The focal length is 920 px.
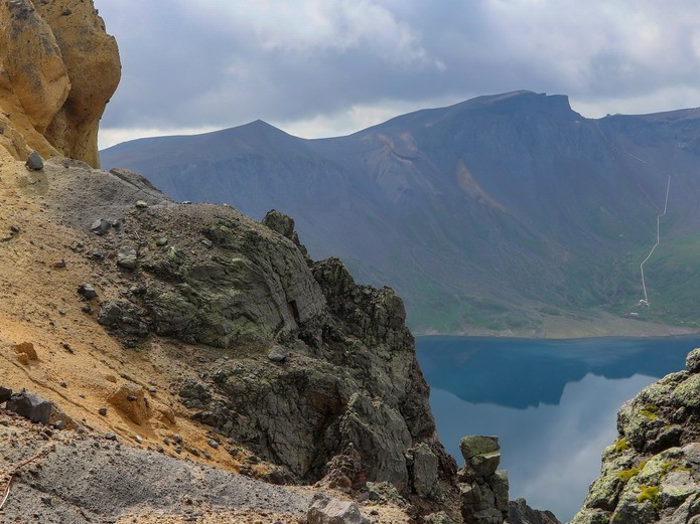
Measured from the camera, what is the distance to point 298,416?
114ft

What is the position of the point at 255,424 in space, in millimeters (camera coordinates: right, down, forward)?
(-3398, 5906, 33233)

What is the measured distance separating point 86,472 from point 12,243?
20.2 m

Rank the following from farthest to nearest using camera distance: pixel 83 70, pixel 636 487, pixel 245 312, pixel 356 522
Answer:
pixel 83 70 → pixel 245 312 → pixel 356 522 → pixel 636 487

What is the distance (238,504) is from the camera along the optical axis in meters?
21.5

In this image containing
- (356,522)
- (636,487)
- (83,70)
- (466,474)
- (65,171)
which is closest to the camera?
(636,487)

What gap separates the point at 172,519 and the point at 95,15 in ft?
147

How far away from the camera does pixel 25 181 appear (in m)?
42.9

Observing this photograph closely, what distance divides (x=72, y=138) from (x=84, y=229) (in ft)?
67.3

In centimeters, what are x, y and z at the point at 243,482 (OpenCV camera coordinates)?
(-270, 562, 2336)

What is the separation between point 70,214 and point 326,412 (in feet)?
48.8

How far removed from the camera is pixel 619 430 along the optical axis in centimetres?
1379

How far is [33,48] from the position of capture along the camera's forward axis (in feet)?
168

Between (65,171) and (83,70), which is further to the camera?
(83,70)

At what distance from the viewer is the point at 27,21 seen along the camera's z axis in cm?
5158

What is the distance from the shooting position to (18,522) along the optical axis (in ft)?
52.1

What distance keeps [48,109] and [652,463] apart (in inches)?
1819

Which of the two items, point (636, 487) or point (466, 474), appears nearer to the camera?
point (636, 487)

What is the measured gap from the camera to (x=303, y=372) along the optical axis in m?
35.7

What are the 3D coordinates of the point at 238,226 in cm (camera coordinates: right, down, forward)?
(-500, -156, 4190)

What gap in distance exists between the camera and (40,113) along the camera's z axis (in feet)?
169

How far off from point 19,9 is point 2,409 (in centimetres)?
3634

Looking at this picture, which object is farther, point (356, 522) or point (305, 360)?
point (305, 360)
